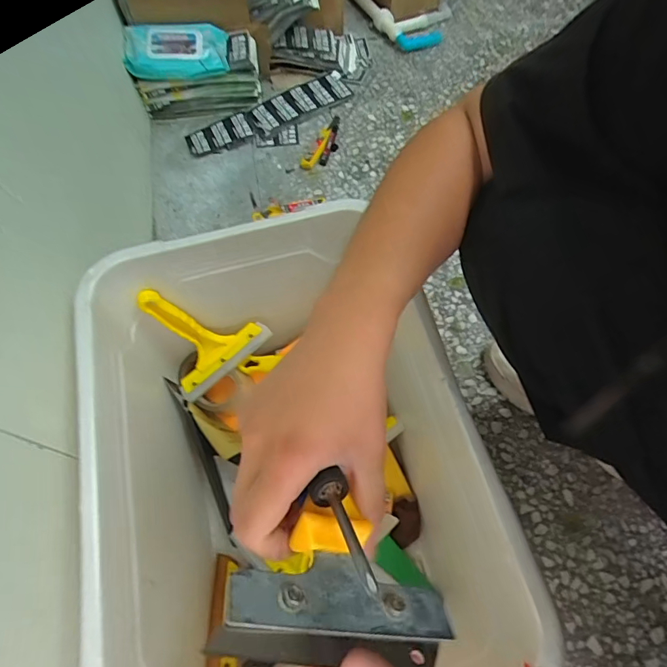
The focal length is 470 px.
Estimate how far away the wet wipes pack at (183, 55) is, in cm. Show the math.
Opposite edges: (123, 53), (227, 51)
Physical size ≈ 19.8 cm
Size in the image = √((227 − 123)² + (53 − 51)²) = 104 px
Distance = focal length × physical size ÷ size in the image = 470 × 19.8 ÷ 104 = 89.5 cm
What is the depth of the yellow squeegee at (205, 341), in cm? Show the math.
Opposite edges: (142, 290), (217, 382)
Physical size ≈ 14.4 cm
Size in the image = √((217 − 142)² + (382 − 290)²) = 119 px
Distance = focal length × physical size ÷ size in the image = 470 × 14.4 ÷ 119 = 56.9 cm
